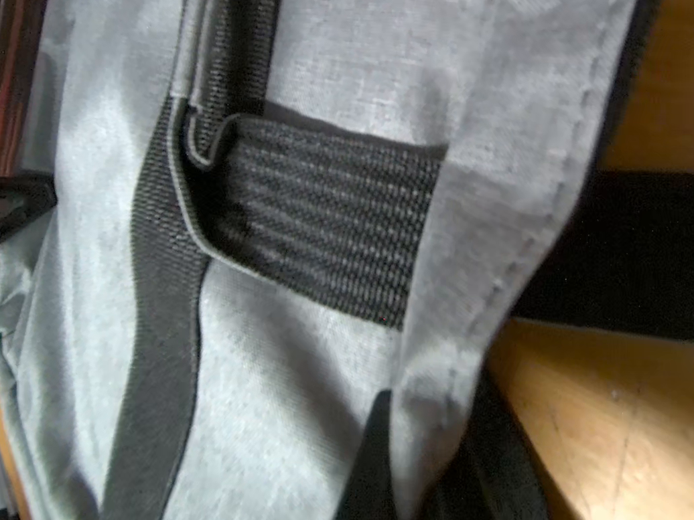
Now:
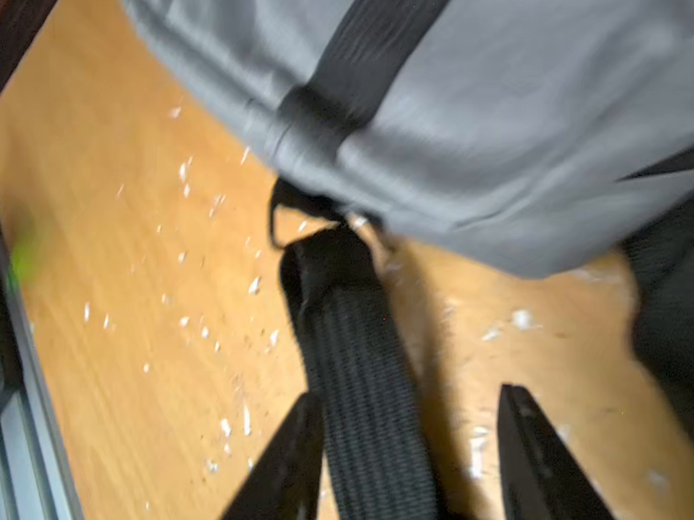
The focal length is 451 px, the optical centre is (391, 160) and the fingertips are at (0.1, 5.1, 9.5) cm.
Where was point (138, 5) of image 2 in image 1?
[2, 369]
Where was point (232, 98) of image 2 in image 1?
out of view
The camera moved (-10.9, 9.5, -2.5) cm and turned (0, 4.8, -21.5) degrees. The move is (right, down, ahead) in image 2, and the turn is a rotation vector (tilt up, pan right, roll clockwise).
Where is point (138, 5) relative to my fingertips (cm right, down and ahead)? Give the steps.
Match in image 1: (2, 369)
Lens distortion: small
Corrected for the turn = (2, 369) rotated by (0, -4.8, 21.5) degrees = (-125, 209)
Parallax in x = -125 − 138 = -263 px
Pixels from centre = -125 − 391 = -516 px
Depth = (focal length × move right − pixels from centre × move ahead) / parallax = (451 × (-10.9) − (-516) × (-2.5)) / (-263) = (-4915.9 − 1290) / (-263) = -6205.9 / (-263) = 23.6 cm
Right of the camera ≈ -13.3 cm
Down from the camera ≈ -7.6 cm
From the fingertips = (right, down, depth) − fingertips = (-13.3, -7.6, 23.6) − (0.1, 5.1, 9.5) = (-13.4, -12.7, 14.1) cm
Is that point where the fingertips would close? no
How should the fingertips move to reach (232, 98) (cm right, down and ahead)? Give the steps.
Match in image 1: out of view, so can't triangulate
Depth ≈ 18.4 cm
Right of the camera ≈ -6.5 cm
Down from the camera ≈ -2.3 cm
From the fingertips = (right, down, depth) − fingertips = (-6.5, -2.3, 18.4) − (0.1, 5.1, 9.5) = (-6.6, -7.4, 8.9) cm
Is that point where the fingertips would close? no
